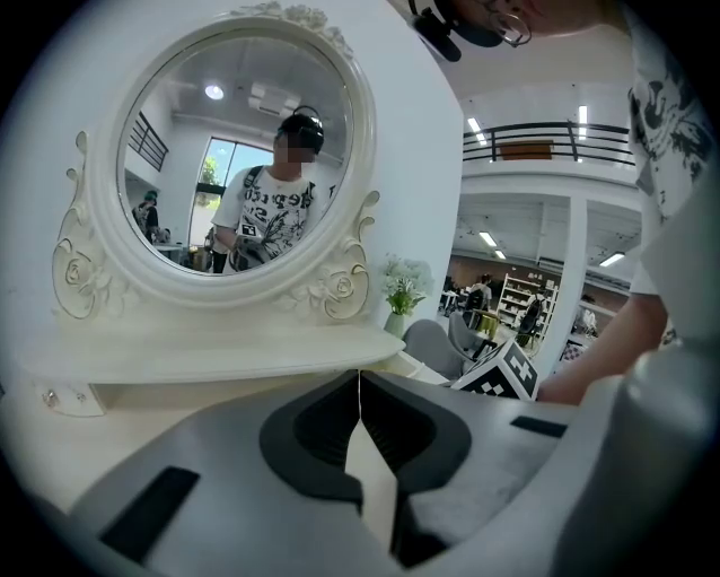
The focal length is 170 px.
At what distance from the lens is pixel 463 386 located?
0.153 meters

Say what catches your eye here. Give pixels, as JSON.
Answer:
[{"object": "oval mirror", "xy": [230, 147]}]

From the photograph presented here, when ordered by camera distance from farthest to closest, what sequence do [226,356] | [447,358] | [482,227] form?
1. [482,227]
2. [447,358]
3. [226,356]

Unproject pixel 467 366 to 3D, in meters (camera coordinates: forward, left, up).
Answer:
(0.777, -0.574, -0.416)

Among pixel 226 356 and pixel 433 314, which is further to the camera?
pixel 433 314

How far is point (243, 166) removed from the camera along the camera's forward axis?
240mm

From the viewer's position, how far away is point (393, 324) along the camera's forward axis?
0.461 m

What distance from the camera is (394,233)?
479mm

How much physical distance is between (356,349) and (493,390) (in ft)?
0.758

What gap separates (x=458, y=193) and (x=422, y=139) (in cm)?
40.0

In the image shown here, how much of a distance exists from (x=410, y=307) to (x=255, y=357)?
35.6cm

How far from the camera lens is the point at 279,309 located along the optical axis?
0.309 metres

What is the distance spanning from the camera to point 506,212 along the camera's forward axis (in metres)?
2.675

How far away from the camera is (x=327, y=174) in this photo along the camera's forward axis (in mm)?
321

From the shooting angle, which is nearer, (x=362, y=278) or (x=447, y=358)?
(x=362, y=278)

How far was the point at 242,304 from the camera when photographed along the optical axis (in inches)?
10.17

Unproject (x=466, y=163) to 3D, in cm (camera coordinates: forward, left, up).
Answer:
(235.7, -191.0, 224.9)

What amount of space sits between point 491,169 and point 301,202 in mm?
3234
